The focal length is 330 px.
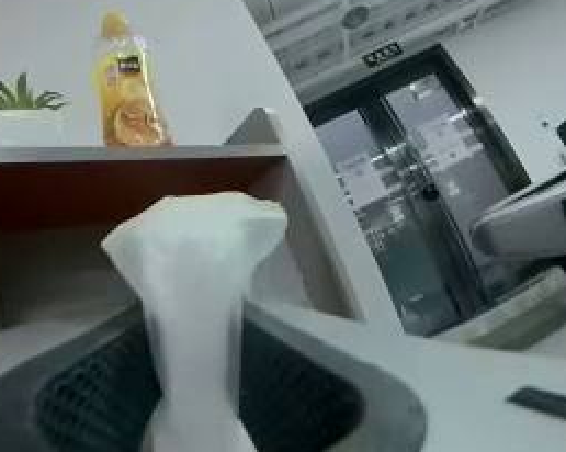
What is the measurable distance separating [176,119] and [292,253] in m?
0.292

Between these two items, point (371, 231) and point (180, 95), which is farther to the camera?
point (371, 231)

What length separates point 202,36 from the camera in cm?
48.5

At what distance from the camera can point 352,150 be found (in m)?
3.089

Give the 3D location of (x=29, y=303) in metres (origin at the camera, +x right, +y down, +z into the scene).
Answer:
(-0.204, 0.078, 0.230)

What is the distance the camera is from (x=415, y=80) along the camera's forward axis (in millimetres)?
3059

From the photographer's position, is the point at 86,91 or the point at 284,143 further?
the point at 86,91

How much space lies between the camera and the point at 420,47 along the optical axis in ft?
9.708

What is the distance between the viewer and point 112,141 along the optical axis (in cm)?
23.7

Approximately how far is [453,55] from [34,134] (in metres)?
3.696

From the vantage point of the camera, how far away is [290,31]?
2107 mm

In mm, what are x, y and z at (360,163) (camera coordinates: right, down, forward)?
(718, -547, 3067)

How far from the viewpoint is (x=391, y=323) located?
39.4cm

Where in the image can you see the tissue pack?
[196, 328]

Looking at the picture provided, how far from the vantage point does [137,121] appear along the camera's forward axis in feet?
0.796

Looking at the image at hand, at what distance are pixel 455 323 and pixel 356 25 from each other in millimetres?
2471

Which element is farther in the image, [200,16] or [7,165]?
[200,16]

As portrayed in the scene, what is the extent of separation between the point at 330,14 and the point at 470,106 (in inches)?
67.92
